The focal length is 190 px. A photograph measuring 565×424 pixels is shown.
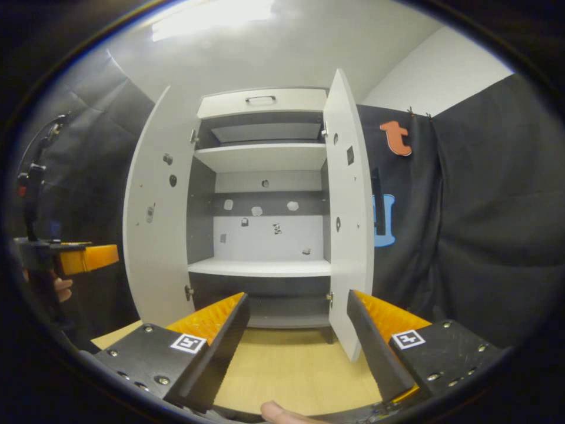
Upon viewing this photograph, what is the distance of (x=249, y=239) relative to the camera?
0.84 m

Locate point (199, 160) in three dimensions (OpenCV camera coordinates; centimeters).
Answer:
(-32.0, -22.4, 65.3)

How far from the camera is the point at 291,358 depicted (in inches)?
17.80

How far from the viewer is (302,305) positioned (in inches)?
27.74

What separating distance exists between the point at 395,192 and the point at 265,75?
1930 mm

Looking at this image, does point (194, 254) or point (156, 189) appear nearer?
point (156, 189)

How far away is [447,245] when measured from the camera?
29.80 inches

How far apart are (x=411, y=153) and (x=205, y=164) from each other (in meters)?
1.10

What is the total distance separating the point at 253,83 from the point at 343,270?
2.31m

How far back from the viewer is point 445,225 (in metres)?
0.79

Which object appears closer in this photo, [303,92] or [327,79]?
[303,92]

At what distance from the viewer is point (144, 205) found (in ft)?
1.15

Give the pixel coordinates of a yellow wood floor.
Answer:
(295, 368)

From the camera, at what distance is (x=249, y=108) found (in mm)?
595

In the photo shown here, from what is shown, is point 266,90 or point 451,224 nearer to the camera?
point 266,90

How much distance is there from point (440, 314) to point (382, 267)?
0.62m

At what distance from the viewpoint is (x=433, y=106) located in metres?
0.84

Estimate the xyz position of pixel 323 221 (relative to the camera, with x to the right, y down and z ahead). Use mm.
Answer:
(178, 45, 806)
